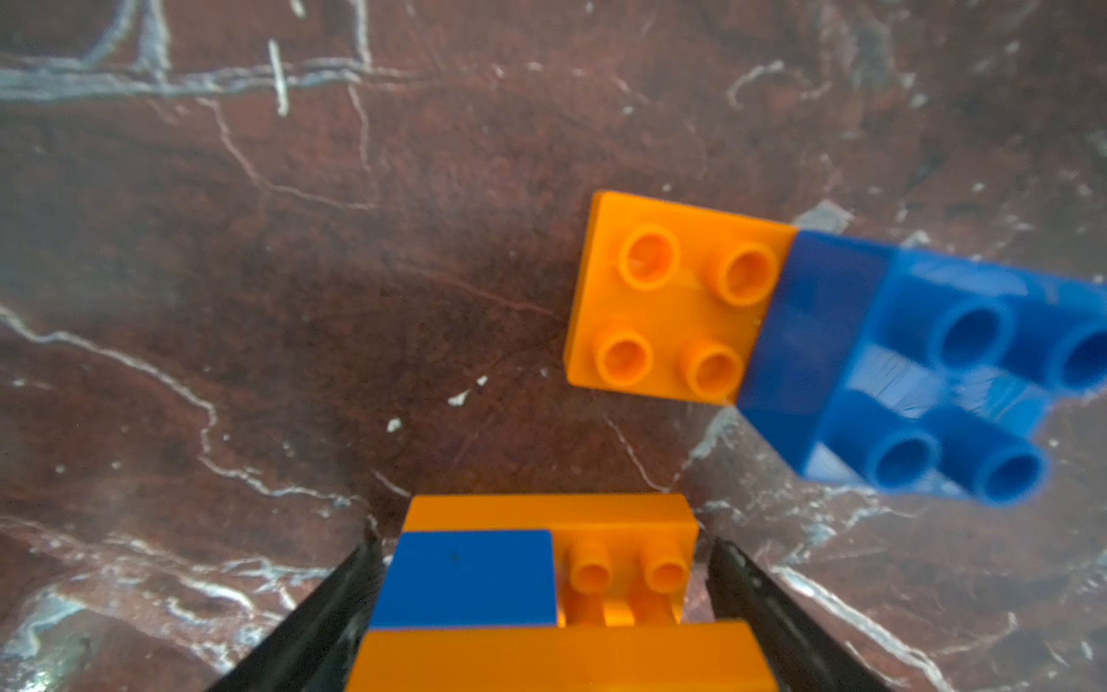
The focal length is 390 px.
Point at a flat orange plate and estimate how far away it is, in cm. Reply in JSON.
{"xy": [670, 301], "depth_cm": 6.5}
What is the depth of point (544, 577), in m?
0.073
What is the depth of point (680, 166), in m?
0.069
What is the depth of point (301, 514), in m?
0.091
